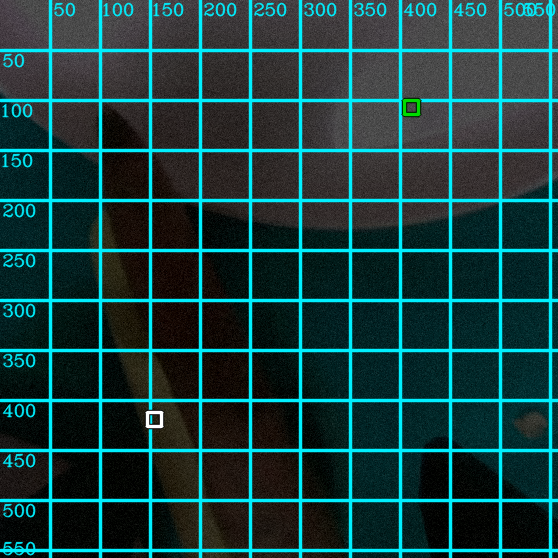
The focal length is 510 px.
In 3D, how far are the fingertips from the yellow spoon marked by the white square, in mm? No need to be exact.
36
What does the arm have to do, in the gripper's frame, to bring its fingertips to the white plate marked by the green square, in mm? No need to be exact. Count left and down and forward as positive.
(-29, -57, 48)
